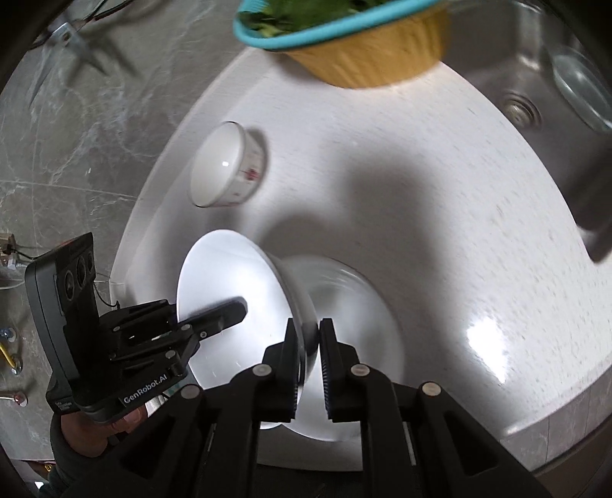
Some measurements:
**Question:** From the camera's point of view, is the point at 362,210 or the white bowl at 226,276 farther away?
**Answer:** point at 362,210

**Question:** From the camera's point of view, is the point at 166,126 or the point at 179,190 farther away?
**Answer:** point at 179,190

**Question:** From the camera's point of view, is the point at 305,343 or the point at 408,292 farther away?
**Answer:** point at 408,292

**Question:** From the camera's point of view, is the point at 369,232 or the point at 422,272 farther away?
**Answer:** point at 369,232

